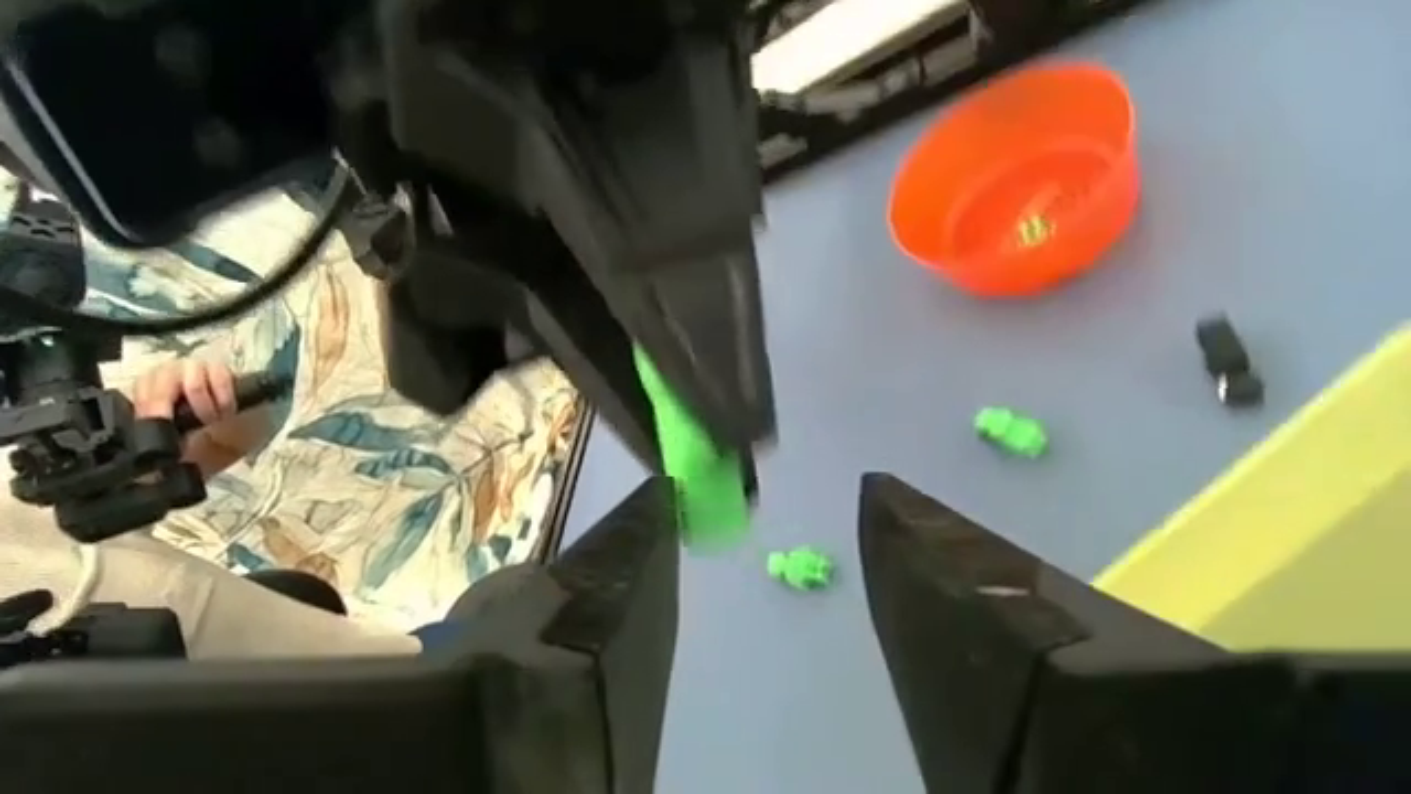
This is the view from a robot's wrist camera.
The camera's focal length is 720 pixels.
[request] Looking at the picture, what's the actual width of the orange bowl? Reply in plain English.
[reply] My estimate is 0.120 meters.
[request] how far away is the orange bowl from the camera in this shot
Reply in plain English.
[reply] About 0.382 meters.
